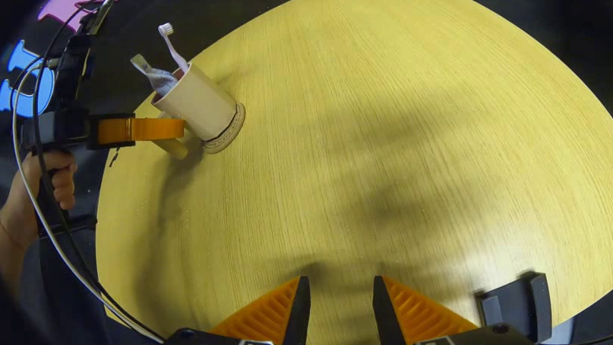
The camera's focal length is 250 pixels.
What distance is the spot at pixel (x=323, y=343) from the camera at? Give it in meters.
Maybe 0.164 meters.

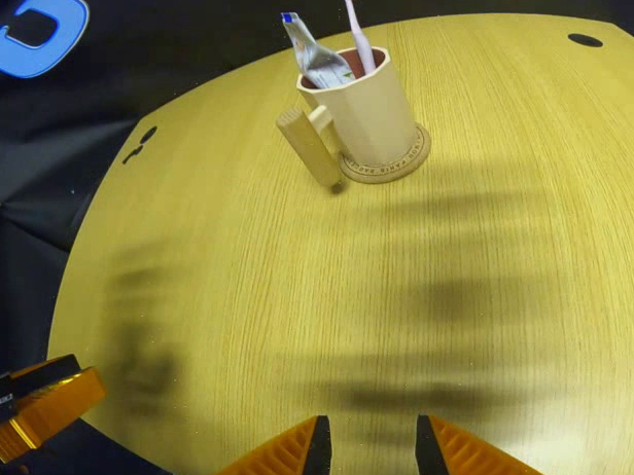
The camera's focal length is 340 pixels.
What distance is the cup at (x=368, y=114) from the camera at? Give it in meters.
Maybe 0.240 meters.

